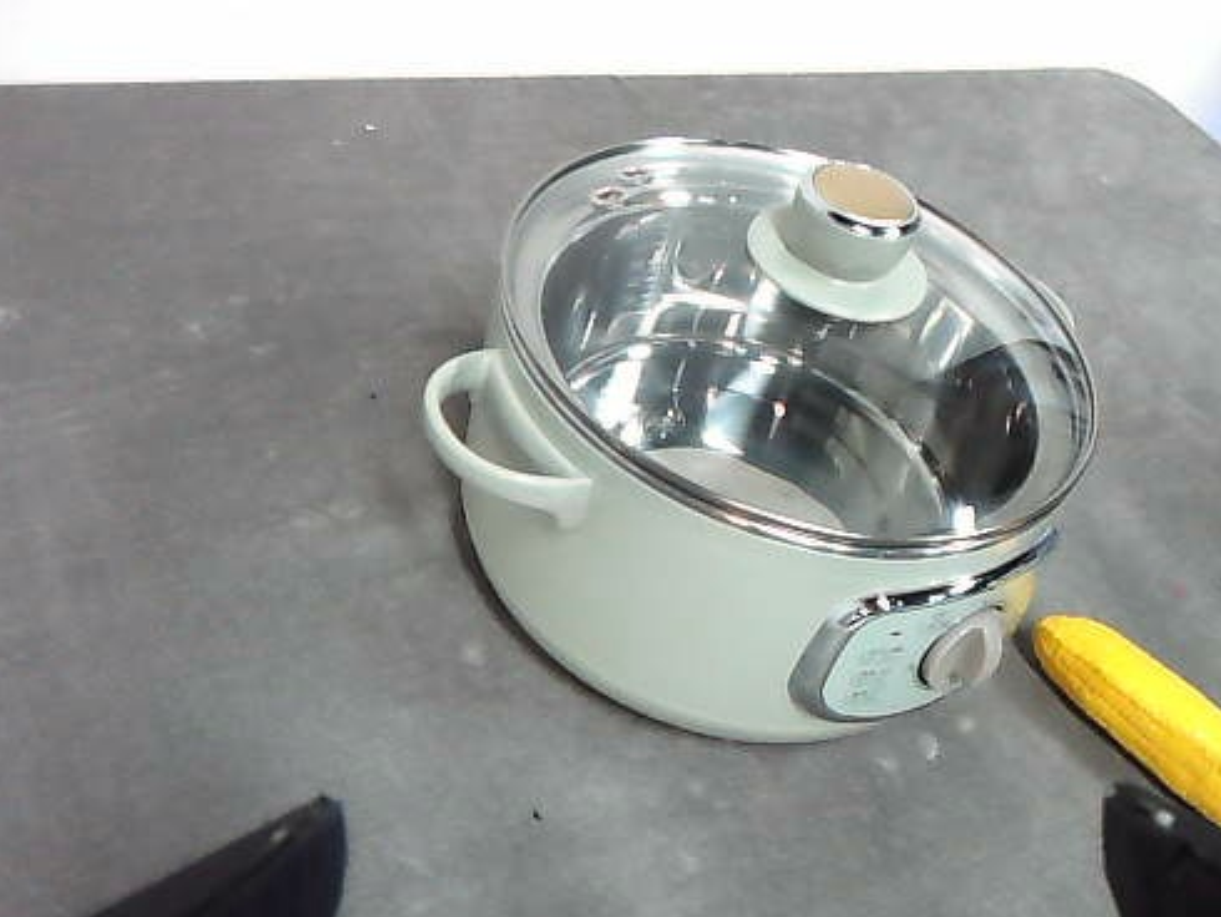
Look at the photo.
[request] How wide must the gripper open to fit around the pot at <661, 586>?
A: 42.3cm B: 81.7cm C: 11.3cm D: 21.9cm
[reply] D: 21.9cm
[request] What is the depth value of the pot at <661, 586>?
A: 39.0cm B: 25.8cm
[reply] A: 39.0cm
